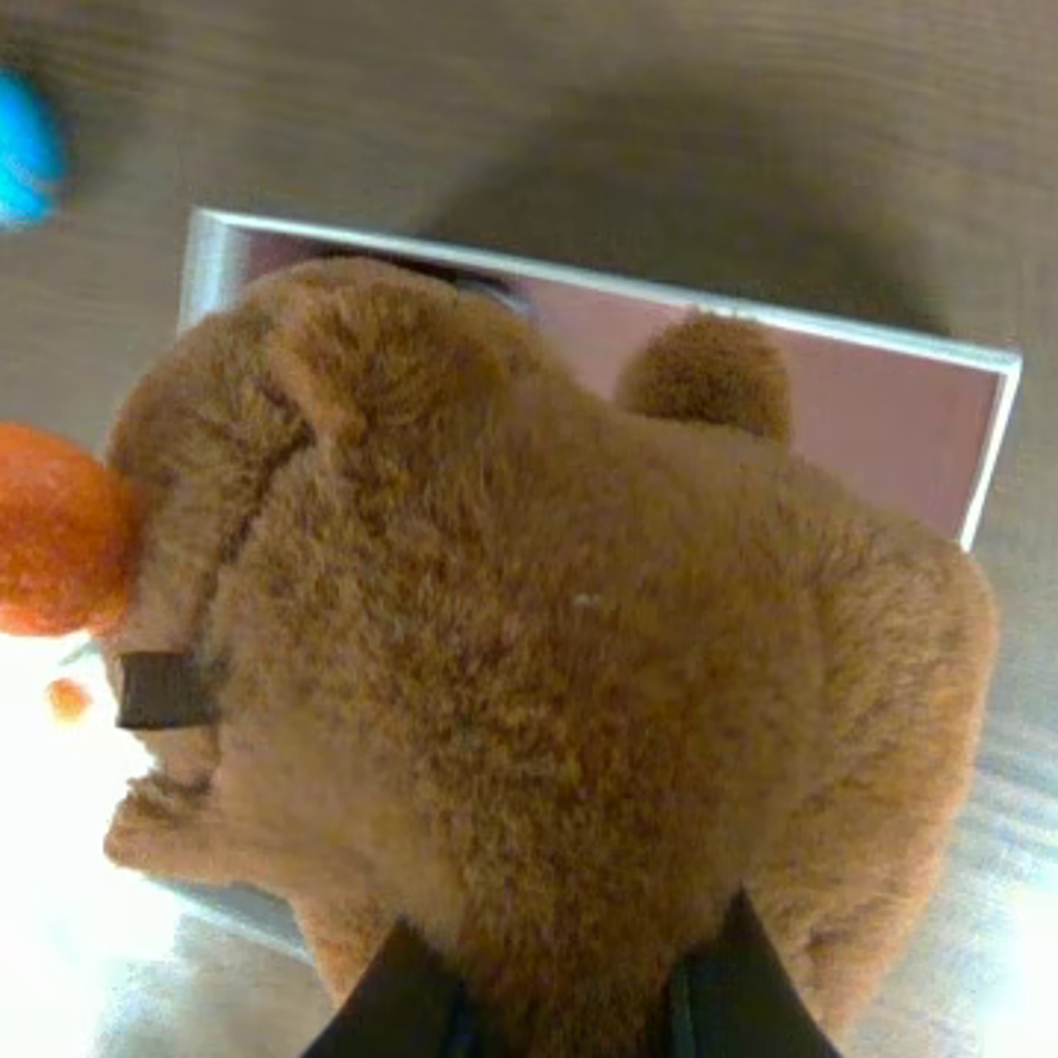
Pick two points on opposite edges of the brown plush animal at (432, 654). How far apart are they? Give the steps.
Real size ≈ 7.8 cm
Edge pixels: (132, 607), (973, 741)
Size in the image = √((973 - 132)² + (741 - 607)²) = 852 px
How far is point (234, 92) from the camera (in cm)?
33.6
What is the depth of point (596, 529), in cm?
7.6
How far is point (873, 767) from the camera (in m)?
0.087
